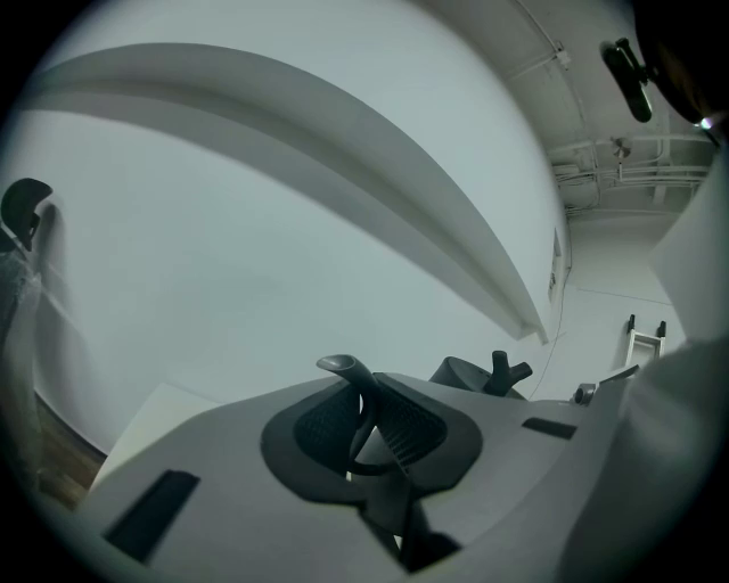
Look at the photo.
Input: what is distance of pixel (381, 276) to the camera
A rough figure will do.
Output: It's roughly 45 centimetres from the lens.
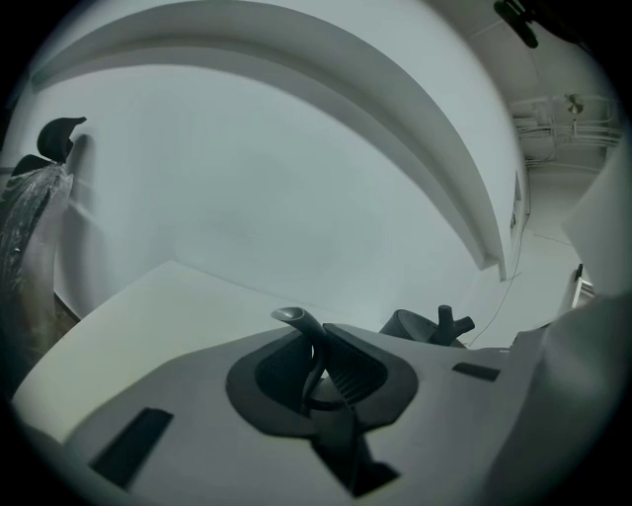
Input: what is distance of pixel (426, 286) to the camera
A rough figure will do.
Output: It's roughly 63 centimetres from the lens.
